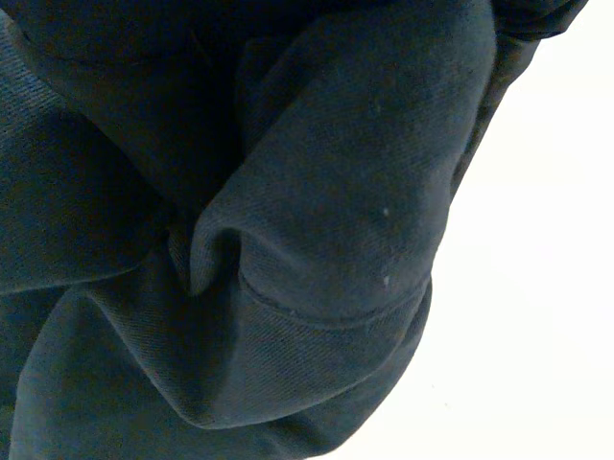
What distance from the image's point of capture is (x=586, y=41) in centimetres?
72.1

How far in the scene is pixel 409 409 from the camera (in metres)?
0.475

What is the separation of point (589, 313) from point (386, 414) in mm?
343

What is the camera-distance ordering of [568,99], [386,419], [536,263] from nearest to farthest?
[386,419] < [536,263] < [568,99]

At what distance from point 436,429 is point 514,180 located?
394 mm

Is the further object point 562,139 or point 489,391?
point 562,139

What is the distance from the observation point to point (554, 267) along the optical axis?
564 mm

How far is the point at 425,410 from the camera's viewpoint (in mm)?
477

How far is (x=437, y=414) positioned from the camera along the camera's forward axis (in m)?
0.478

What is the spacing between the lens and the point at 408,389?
48.2 centimetres

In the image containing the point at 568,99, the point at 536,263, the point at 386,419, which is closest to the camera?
the point at 386,419

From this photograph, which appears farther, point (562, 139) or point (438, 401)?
point (562, 139)

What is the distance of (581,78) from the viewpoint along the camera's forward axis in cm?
69.0

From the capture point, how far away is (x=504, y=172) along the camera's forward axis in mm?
604

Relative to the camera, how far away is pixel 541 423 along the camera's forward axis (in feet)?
1.613

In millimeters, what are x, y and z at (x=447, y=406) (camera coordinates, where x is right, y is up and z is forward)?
(185, -232, 482)

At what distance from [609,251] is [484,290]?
9.07 inches

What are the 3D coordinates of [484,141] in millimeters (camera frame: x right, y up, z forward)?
(297, 141, 617)

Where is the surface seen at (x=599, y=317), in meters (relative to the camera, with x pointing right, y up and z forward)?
(0.433, -0.133, 0.548)

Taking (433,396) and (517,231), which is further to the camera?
(517,231)

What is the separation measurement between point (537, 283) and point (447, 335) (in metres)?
0.169

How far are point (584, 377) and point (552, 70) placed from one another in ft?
1.731

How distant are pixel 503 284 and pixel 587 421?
203 millimetres
